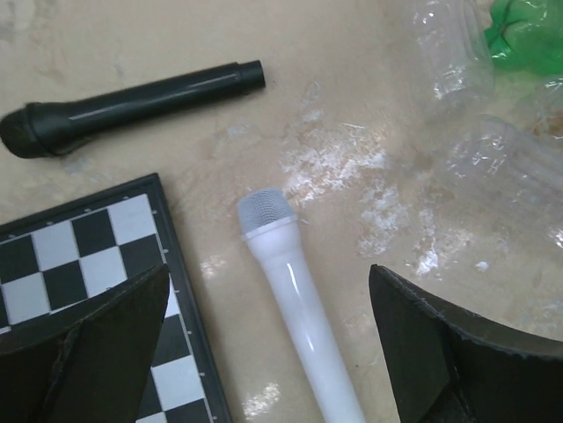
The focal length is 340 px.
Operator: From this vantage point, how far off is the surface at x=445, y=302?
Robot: Approx. 0.099 m.
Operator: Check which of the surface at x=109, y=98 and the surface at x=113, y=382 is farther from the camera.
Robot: The surface at x=109, y=98.
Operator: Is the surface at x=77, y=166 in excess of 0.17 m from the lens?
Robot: Yes.
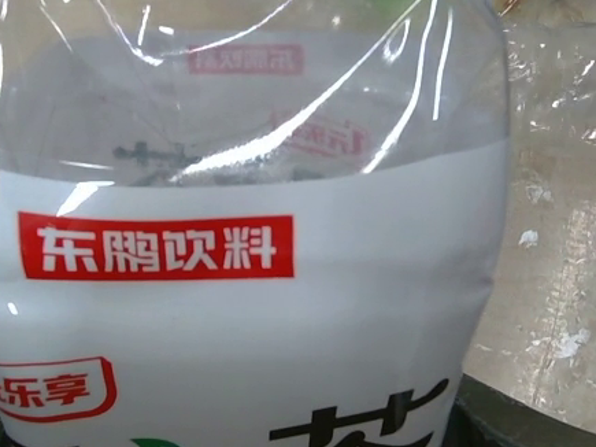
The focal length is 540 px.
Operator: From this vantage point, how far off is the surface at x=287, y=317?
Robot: Approx. 0.055 m.
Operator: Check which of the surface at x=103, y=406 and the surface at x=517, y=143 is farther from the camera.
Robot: The surface at x=517, y=143.
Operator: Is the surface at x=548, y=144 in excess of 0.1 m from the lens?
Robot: Yes.
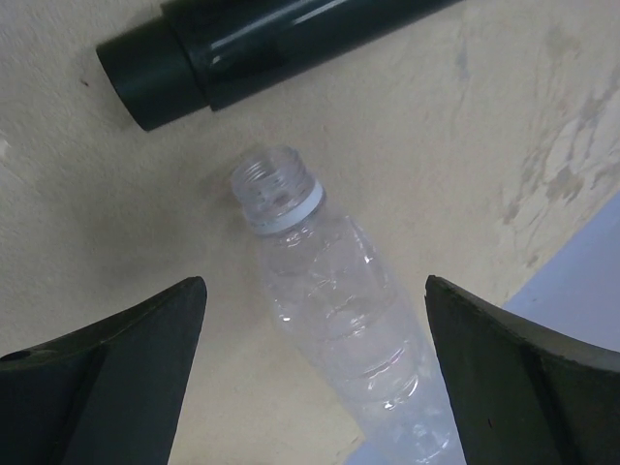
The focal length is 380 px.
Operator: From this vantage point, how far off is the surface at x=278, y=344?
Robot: Approx. 0.221 m.
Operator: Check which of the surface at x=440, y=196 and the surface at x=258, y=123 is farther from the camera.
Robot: The surface at x=440, y=196.
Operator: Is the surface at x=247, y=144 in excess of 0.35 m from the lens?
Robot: No.
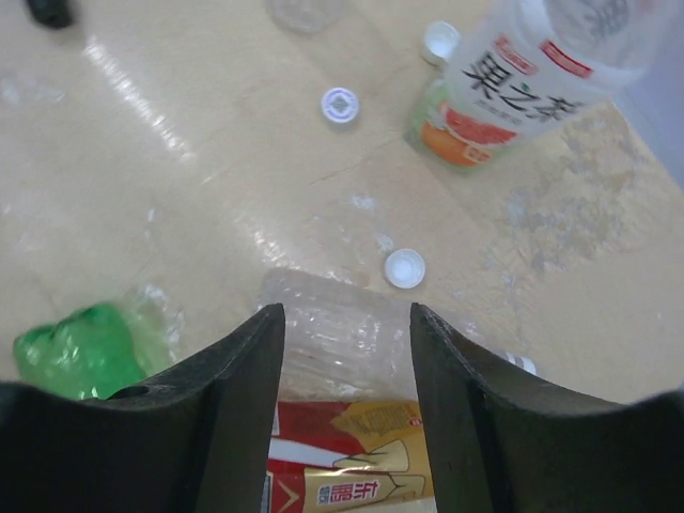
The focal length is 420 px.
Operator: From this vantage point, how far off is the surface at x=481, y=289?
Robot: Approx. 0.355 m.
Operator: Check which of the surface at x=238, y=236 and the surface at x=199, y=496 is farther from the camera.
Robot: The surface at x=238, y=236.
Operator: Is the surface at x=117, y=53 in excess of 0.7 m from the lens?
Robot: No.
